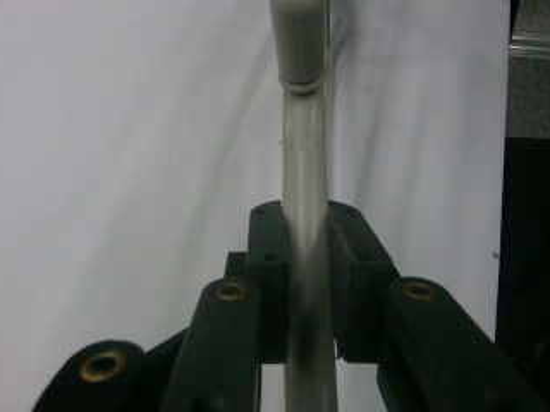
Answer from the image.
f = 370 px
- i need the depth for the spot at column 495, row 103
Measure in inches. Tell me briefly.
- I'd estimate 9.2 in.
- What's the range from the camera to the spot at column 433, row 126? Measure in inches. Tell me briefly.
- The camera is 9.2 in from the spot at column 433, row 126.
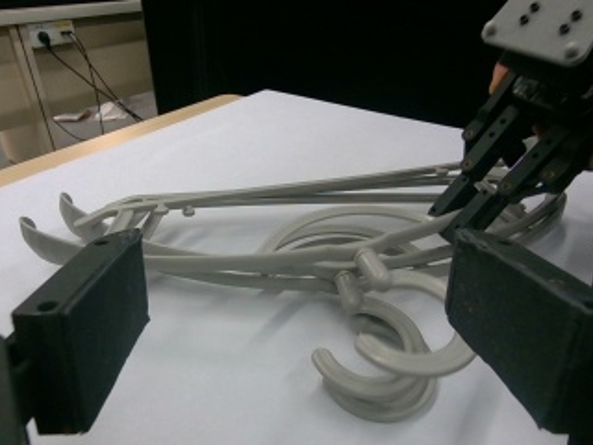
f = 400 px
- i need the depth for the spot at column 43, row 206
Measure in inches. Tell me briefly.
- I'd estimate 14.5 in.
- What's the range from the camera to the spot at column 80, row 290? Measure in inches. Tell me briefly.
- The camera is 2.7 in from the spot at column 80, row 290.
